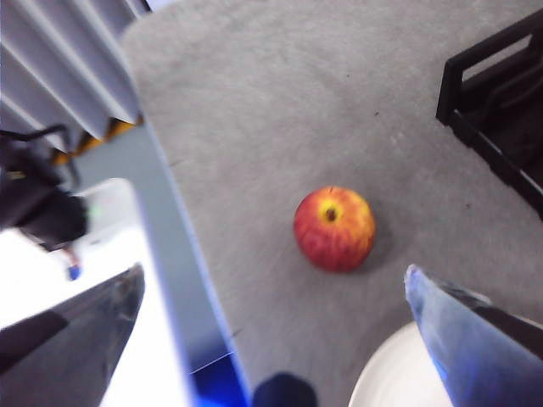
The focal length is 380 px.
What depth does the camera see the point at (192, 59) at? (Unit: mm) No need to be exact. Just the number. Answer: 556
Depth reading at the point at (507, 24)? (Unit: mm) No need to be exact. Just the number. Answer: 459
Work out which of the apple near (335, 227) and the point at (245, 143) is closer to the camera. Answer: apple near (335, 227)
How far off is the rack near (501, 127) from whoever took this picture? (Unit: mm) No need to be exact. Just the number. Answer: 377
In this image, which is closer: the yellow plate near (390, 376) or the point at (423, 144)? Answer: yellow plate near (390, 376)
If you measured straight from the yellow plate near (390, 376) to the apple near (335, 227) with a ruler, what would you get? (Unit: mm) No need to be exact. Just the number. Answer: 125
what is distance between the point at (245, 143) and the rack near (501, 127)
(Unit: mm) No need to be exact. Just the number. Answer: 270
